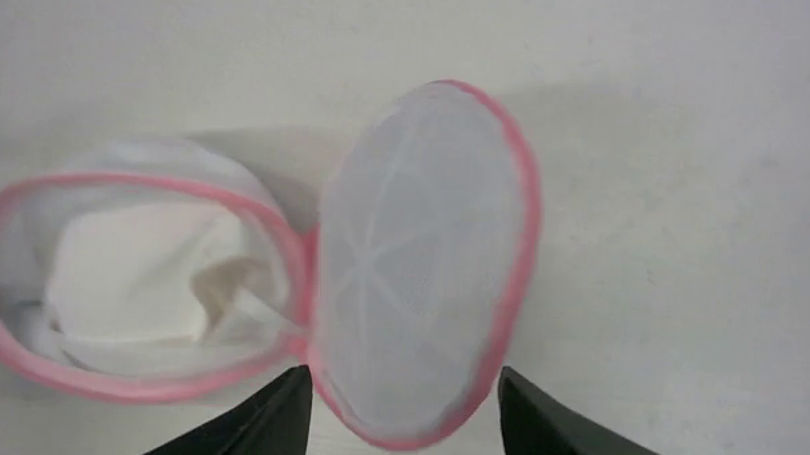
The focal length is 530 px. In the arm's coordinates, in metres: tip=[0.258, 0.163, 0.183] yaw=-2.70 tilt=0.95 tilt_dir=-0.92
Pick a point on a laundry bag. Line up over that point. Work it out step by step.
Laundry bag: pixel (141, 273)
Where the gripper would land: (475, 349)
Error right in the image ≈ -0.161 m
Error up in the image ≈ 0.038 m
Image right, in the arm's axes = (cos(yaw), sin(yaw)) = (cos(-2.70), sin(-2.70)) = (-0.904, -0.427)
Image up, in the arm's axes = (-sin(yaw), cos(yaw)) = (0.427, -0.904)
Move = error right × image right + error up × image up = -0.161 × (-0.904, -0.427) + 0.038 × (0.427, -0.904) = (0.162, 0.034) m
Target = tip + move = (0.258, 0.163) + (0.162, 0.034) = (0.420, 0.197) m
Length of the move = √(0.162² + 0.034²) = 0.166 m
Lined up before the move (within 0.02 m)? 0.166 ≥ 0.02, so no
